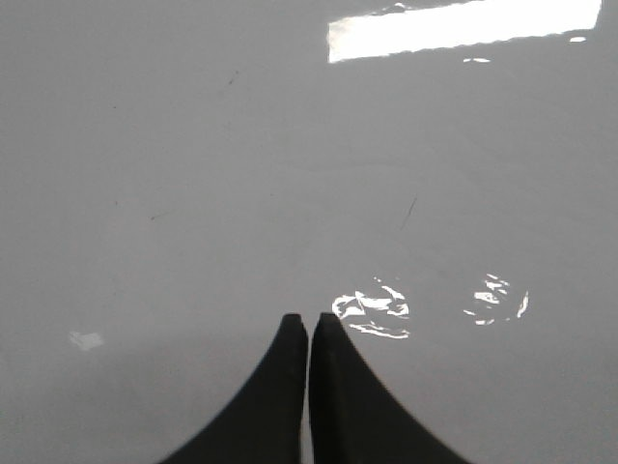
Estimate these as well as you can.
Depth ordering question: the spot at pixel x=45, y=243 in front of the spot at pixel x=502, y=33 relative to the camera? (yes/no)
yes
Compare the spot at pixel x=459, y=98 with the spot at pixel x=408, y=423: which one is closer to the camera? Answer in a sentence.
The spot at pixel x=459, y=98 and the spot at pixel x=408, y=423 differ in depth, and the closer of them is the spot at pixel x=408, y=423.
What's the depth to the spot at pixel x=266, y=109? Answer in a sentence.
Seen from the camera, the spot at pixel x=266, y=109 lies at a depth of 8.4 inches.
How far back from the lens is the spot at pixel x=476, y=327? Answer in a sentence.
From the viewpoint of this photo, the spot at pixel x=476, y=327 is 7.3 inches away.
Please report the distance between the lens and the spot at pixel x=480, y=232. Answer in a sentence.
From the viewpoint of this photo, the spot at pixel x=480, y=232 is 7.8 inches away.
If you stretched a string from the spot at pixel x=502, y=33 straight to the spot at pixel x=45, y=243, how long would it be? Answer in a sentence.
As the crow flies, the spot at pixel x=502, y=33 to the spot at pixel x=45, y=243 is 8.7 inches.
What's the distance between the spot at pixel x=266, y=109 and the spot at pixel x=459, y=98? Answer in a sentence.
The spot at pixel x=266, y=109 and the spot at pixel x=459, y=98 are 3.4 inches apart.
